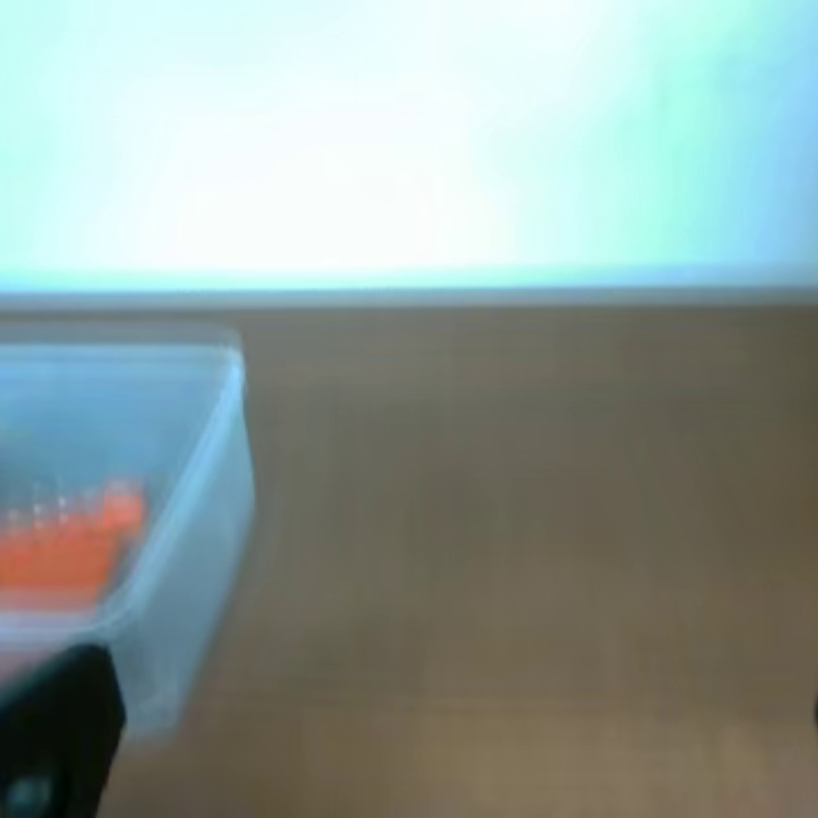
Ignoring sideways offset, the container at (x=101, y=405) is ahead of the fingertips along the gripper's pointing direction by 31.5 centimeters.
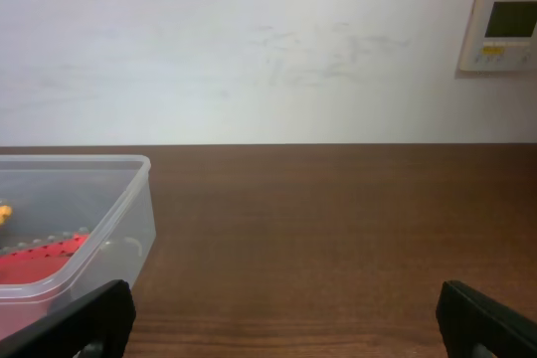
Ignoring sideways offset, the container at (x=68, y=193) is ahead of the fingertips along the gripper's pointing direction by 25.1 centimeters.
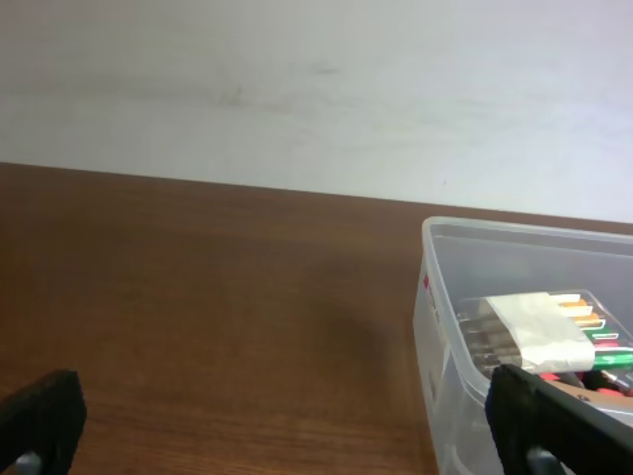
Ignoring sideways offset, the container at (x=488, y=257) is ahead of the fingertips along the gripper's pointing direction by 23.9 centimeters.
